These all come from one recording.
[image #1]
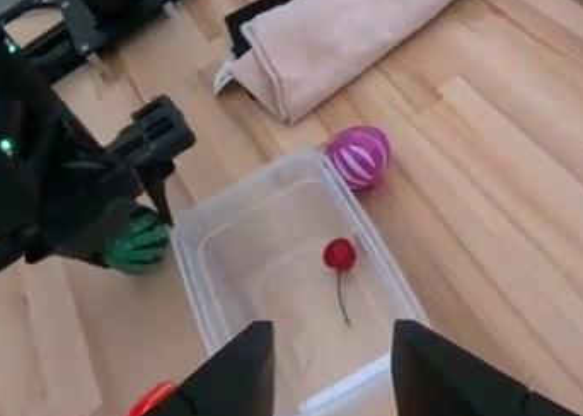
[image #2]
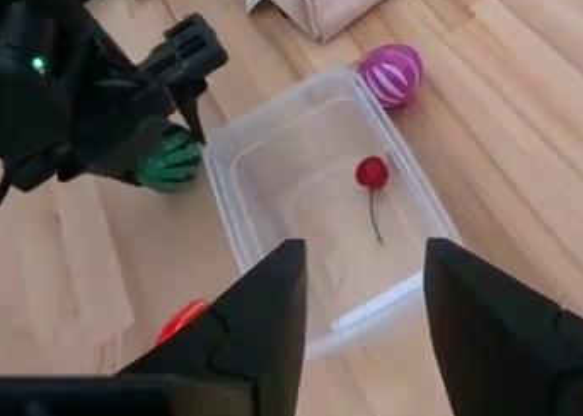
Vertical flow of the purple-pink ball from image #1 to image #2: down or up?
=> Up.
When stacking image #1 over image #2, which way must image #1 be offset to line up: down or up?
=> Up.
